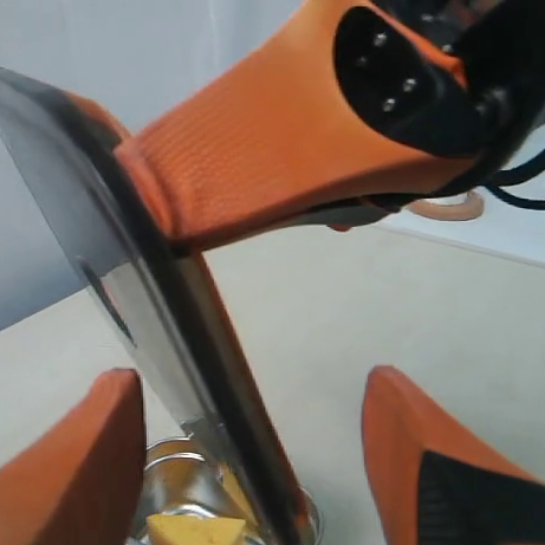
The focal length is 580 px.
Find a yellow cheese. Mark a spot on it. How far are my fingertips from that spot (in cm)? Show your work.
Where the fingertips would meet: at (256, 412), depth ≈ 12.0 cm
Yellow cheese: at (196, 538), depth ≈ 41.0 cm
Ahead = object depth − fingertip depth = 41.0 − 12.0 = 29.0 cm
Right of the fingertips ≈ -3.7 cm
Down from the fingertips ≈ 16.5 cm
Distance = √(ahead² + right² + down²) = √(29.0² + (-3.7)² + 16.5²) = 33.6 cm
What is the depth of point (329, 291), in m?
0.81
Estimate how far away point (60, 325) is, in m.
0.74
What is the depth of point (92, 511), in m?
0.09
